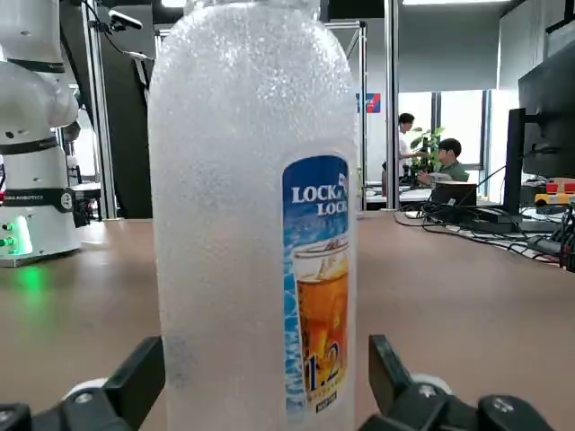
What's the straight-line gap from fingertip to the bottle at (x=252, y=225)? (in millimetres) 64 millimetres.
